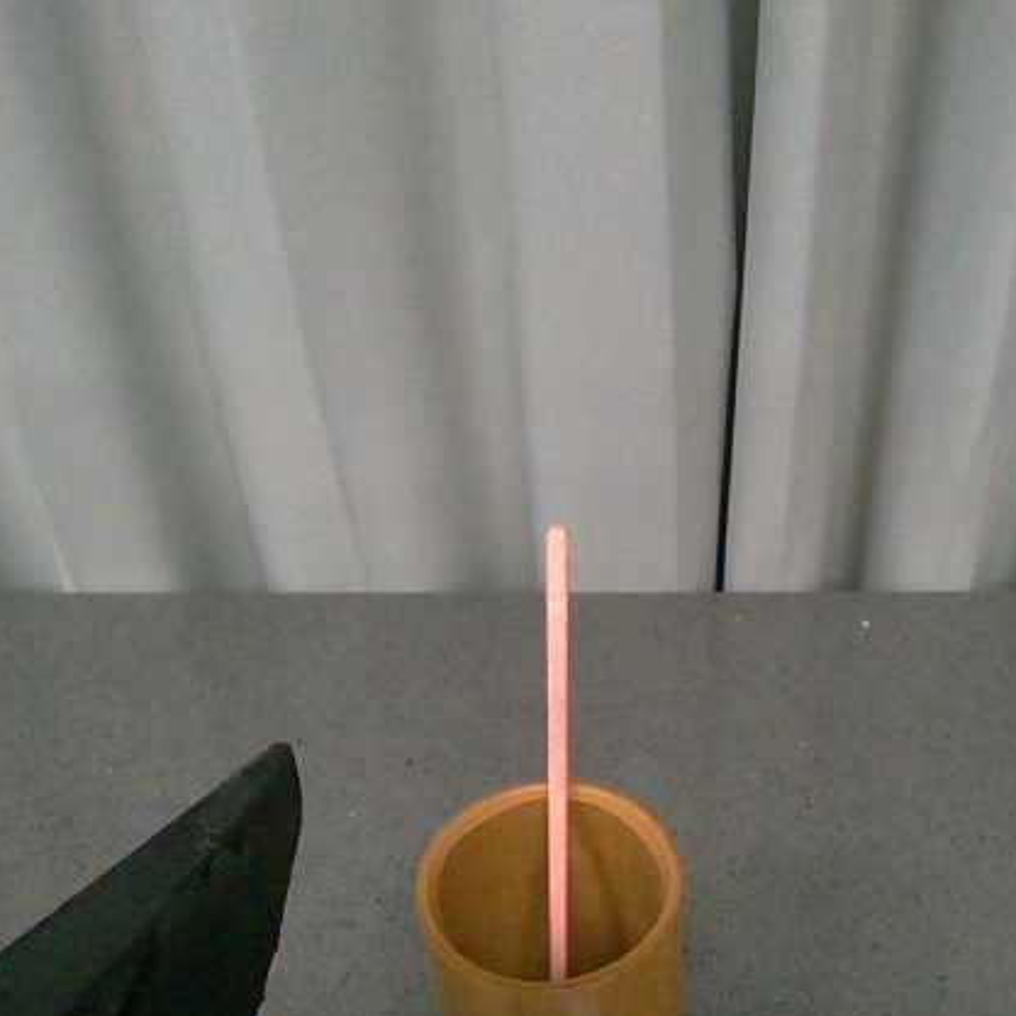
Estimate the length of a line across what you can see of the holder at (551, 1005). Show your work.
Actual size ≈ 7.0 cm
Edge pixels: (430, 955), (678, 955)
Apparent size = 678 - 430 = 248 px
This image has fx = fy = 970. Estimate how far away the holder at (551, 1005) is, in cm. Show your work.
Depth = focal length · actual size / apparent size = 970 · 7.0 / 248 = 27.4 cm
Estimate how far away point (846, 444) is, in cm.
63.8
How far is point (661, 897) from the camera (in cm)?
29.4
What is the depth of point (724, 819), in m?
0.48
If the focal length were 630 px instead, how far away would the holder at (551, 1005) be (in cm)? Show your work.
Depth = focal length · actual size / apparent size = 630 · 7.0 / 248 = 17.8 cm
